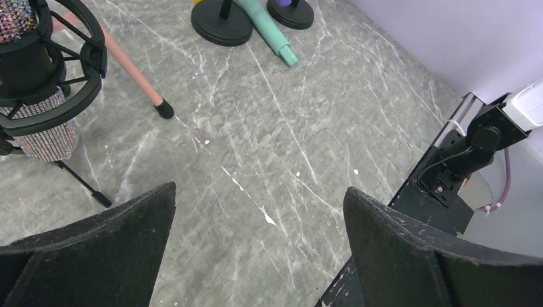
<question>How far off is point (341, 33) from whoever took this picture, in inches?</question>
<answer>Around 26.4 inches.</answer>
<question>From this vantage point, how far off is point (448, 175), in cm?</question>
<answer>Approximately 52.4 centimetres.</answer>
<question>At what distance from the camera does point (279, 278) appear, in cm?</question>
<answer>35.1 centimetres.</answer>
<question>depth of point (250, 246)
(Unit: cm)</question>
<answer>Somewhere near 36.0 centimetres.</answer>
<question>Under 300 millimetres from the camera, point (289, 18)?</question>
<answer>No</answer>
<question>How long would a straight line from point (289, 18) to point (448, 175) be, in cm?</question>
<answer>It's about 44.0 centimetres.</answer>
